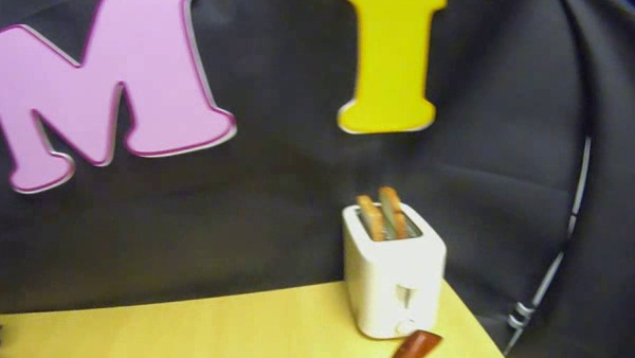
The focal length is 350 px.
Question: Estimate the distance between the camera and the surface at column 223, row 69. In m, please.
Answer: 0.441

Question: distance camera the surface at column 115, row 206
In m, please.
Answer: 0.477

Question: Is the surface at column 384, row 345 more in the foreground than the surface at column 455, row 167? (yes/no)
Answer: yes

